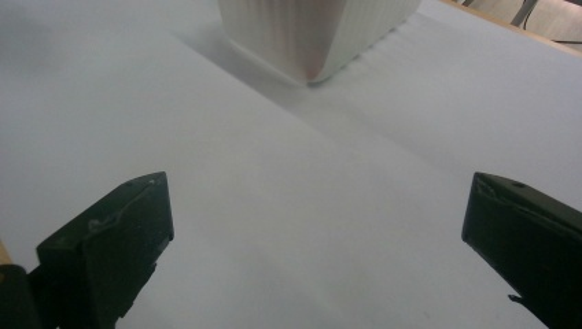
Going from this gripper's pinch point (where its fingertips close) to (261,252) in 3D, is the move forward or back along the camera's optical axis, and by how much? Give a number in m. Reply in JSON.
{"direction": "forward", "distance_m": 0.077}

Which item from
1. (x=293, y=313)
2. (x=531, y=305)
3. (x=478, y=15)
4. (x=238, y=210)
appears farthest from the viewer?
(x=478, y=15)

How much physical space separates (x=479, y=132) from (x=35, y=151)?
0.362 metres

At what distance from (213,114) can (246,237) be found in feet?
0.377

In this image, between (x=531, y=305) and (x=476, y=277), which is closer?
(x=531, y=305)

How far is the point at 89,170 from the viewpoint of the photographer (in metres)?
0.219

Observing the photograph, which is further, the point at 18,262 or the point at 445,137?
the point at 445,137

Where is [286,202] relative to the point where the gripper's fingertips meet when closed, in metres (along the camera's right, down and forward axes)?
(-0.012, 0.020, 0.098)

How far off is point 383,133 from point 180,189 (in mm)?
168

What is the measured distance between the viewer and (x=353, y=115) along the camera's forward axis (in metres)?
0.262

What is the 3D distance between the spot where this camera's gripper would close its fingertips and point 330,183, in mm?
111

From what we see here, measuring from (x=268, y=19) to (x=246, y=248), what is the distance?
0.599 ft

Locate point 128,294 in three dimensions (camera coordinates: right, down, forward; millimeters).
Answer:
(-36, 29, 67)

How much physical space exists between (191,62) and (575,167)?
1.150 feet

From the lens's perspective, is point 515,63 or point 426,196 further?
point 515,63

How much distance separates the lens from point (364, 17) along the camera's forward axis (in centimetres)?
25.8

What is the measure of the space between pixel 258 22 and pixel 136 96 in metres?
0.126

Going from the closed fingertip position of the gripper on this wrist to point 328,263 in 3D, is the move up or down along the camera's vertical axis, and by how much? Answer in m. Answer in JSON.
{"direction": "down", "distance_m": 0.056}

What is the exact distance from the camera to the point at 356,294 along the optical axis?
178mm

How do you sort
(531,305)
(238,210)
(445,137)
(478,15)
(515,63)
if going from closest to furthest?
(531,305) < (238,210) < (445,137) < (515,63) < (478,15)

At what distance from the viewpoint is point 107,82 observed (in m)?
0.272

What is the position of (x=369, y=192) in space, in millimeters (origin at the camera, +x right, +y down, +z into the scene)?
(58, 21, 218)

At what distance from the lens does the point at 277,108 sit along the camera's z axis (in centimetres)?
26.2

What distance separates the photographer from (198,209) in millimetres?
204

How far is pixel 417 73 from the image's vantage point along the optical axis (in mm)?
302

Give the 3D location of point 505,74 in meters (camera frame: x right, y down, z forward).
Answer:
(0.224, -0.093, 0.308)

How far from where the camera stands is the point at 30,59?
0.284 metres
